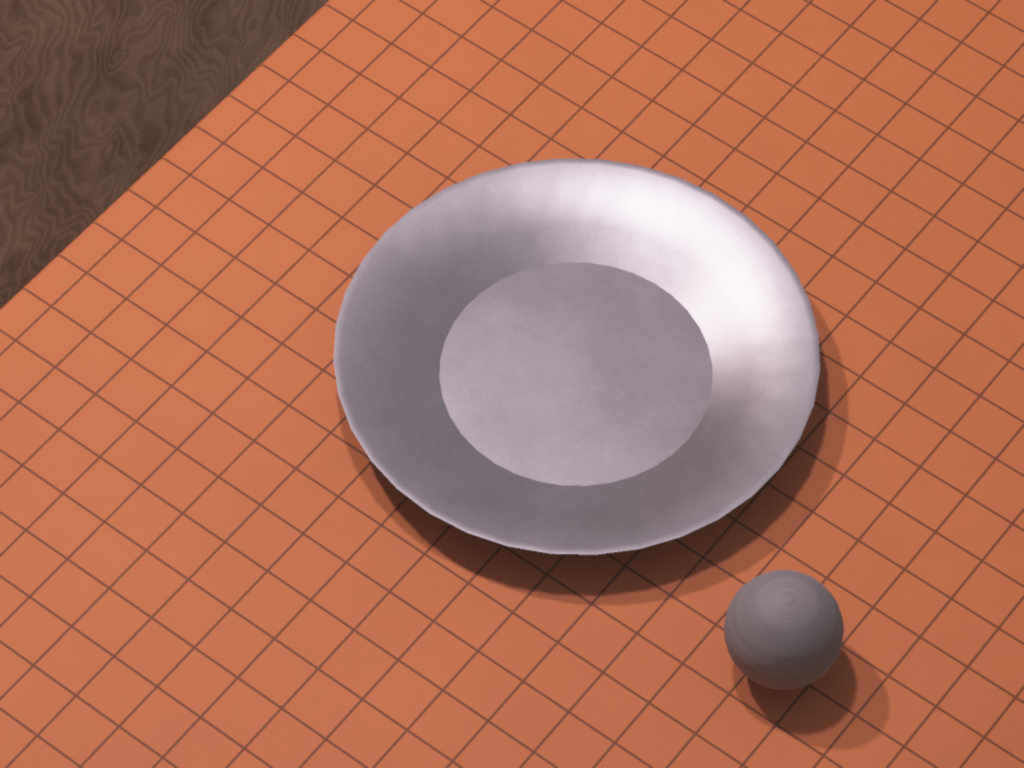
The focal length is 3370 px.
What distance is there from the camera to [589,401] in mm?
1284

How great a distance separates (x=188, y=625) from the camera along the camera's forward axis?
1232 millimetres

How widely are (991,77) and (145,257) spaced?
0.353 metres

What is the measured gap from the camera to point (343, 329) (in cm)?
128.4

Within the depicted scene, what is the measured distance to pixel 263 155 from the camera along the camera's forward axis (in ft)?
4.454

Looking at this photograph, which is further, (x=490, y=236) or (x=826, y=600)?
(x=490, y=236)

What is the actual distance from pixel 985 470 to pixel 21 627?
0.364 metres

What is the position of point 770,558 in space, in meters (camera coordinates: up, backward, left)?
(-0.065, -1.249, -0.096)

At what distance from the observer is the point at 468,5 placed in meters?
1.404

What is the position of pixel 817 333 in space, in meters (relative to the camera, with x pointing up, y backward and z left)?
(0.019, -1.284, -0.116)

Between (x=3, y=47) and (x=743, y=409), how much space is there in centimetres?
40.4

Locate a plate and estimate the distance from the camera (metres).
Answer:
[576,356], 1.296 metres

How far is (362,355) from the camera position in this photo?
128.1 centimetres

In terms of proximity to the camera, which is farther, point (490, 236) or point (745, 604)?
point (490, 236)

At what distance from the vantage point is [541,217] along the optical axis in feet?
4.348

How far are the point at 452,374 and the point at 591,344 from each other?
0.181ft

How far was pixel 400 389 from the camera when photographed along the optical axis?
1279 millimetres
